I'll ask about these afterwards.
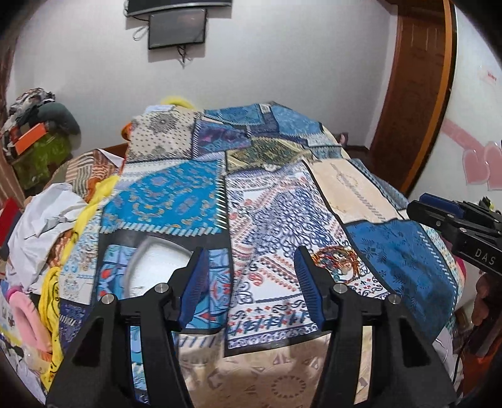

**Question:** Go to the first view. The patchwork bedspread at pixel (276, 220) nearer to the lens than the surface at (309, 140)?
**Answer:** Yes.

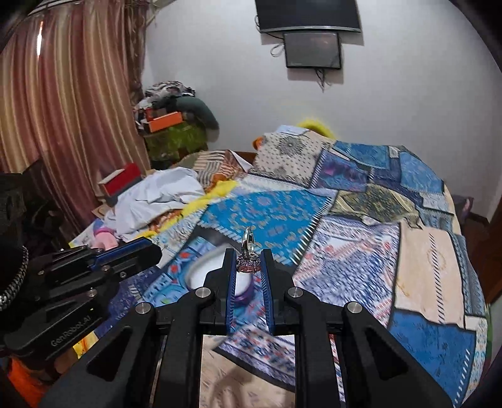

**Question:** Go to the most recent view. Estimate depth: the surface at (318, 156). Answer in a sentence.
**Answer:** The surface at (318, 156) is at a depth of 0.627m.

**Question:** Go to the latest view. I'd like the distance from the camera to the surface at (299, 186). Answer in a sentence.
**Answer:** The surface at (299, 186) is at a depth of 0.583m.

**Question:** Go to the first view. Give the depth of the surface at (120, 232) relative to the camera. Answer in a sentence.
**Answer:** Measured from the camera, the surface at (120, 232) is 0.241m away.

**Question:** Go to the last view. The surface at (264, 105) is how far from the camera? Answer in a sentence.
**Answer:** From the lens, the surface at (264, 105) is about 1.404m away.

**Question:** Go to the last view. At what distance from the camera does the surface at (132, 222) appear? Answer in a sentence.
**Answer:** Relative to the camera, the surface at (132, 222) sits at a depth of 0.673m.

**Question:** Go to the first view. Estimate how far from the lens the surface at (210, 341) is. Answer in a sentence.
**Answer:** The distance between the camera and the surface at (210, 341) comes out to 0.155m.

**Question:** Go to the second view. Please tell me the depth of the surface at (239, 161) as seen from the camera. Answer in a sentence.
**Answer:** The distance between the camera and the surface at (239, 161) comes out to 1.059m.

